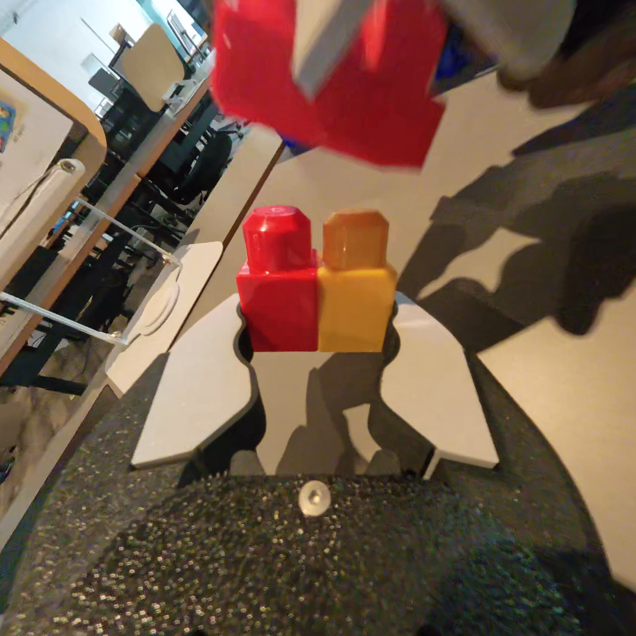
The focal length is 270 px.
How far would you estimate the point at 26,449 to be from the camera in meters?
2.681

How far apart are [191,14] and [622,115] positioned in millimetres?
3108

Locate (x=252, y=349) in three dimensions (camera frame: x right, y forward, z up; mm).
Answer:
(-27, 109, -13)

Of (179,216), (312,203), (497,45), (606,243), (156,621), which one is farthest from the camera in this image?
(179,216)

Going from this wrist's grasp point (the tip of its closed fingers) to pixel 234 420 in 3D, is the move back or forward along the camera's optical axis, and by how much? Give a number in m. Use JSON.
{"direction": "back", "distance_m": 0.076}

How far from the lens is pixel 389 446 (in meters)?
0.071

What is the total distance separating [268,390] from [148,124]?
2.498 metres

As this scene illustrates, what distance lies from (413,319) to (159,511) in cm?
9.2

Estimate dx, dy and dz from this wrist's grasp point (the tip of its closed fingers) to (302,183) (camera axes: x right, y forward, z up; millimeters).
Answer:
(-18, 178, 150)

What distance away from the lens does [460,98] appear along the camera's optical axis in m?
0.230

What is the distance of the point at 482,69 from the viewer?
229 millimetres

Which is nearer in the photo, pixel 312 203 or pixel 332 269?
pixel 332 269

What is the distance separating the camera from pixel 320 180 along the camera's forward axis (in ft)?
0.990

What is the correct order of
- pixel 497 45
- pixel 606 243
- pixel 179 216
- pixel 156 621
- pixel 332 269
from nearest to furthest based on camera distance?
1. pixel 156 621
2. pixel 497 45
3. pixel 332 269
4. pixel 606 243
5. pixel 179 216

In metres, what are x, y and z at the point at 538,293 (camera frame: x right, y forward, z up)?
(0.110, 0.133, 0.012)

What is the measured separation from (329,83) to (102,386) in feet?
1.549

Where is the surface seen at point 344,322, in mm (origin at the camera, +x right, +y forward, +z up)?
(11, 112, -2)

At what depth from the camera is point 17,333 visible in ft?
3.657

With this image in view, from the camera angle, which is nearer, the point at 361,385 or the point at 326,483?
the point at 326,483

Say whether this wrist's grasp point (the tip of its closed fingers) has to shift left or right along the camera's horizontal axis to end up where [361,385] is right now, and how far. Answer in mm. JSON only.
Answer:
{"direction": "right", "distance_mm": 27}

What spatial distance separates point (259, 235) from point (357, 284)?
4.0cm

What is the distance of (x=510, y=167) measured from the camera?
6.82 inches

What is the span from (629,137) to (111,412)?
259mm

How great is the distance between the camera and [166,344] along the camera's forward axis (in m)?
0.322

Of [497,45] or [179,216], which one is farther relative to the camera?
[179,216]

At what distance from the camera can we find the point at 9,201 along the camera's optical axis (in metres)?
0.291

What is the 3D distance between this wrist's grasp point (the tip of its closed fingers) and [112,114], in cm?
253.7
